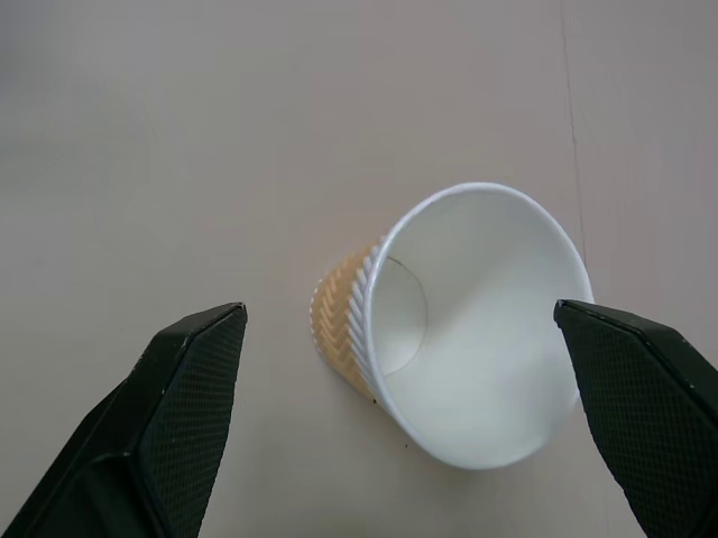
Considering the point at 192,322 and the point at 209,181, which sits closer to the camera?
the point at 192,322

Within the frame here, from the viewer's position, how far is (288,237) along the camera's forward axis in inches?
7.41

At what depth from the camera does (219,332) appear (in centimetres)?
8.4

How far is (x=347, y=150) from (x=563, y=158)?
14.1cm

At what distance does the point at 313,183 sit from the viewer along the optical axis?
7.66 inches

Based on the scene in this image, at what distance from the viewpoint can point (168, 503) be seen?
0.06 metres

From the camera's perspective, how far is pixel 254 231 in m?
0.18

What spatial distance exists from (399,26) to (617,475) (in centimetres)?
21.3

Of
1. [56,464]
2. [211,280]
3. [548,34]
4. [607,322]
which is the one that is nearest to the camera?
[56,464]

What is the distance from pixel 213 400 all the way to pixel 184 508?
1.9cm

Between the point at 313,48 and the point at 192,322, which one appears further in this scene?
the point at 313,48

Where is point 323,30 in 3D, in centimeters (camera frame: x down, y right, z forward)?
(-10.9, -1.3, 20.2)

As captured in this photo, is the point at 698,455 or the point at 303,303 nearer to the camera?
the point at 698,455

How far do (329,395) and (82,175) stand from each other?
12.7cm

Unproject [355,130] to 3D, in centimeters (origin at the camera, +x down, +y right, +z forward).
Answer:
(-6.4, 0.1, 20.5)

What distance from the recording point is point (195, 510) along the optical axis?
71mm

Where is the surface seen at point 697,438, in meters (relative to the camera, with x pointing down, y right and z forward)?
(0.024, 0.048, 0.061)

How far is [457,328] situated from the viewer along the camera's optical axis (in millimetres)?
177

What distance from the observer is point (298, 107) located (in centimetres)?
19.4

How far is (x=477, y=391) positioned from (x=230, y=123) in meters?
0.14

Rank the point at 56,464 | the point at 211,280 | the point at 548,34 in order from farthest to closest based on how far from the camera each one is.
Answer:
the point at 548,34, the point at 211,280, the point at 56,464

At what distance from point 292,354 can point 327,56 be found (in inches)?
5.29

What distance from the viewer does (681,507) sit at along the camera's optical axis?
0.209 feet
